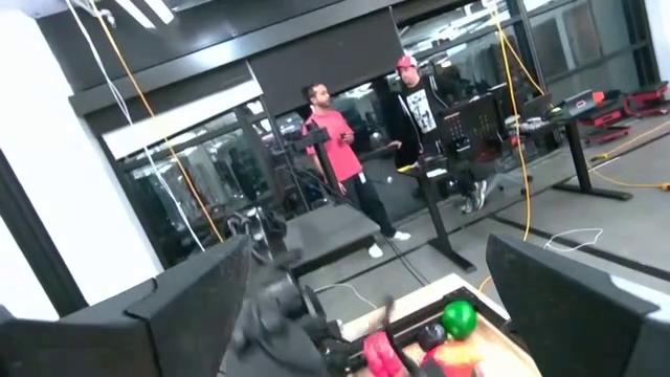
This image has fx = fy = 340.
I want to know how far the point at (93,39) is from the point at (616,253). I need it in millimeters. Approx. 4569 millimeters
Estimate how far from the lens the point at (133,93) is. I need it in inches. Approx. 128.6 inches
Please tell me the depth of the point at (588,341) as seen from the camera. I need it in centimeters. Approx. 6.9 centimeters
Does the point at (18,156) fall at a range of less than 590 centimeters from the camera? Yes
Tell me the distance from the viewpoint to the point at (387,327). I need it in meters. Approx. 0.788 meters
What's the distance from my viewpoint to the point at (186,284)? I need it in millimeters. Approx. 70 millimeters
